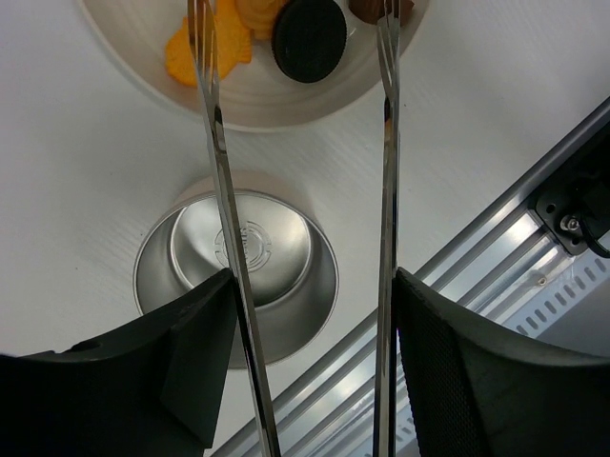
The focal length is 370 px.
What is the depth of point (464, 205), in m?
0.284
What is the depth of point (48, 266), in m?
0.260
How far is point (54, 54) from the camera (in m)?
0.217
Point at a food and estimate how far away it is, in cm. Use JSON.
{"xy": [310, 30], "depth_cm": 21.0}
